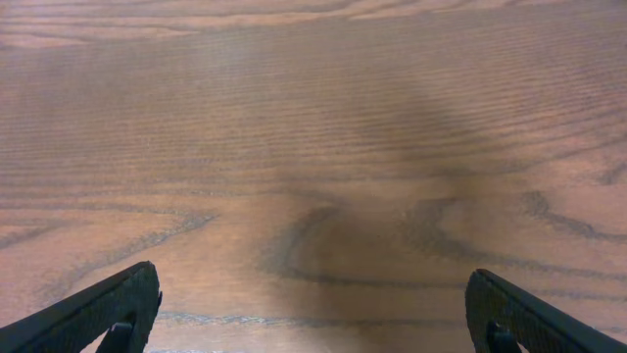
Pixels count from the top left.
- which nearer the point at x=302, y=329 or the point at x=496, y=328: point at x=496, y=328
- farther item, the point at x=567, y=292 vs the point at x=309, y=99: point at x=309, y=99
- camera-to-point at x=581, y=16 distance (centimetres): 27.1
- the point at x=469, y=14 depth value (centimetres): 28.0
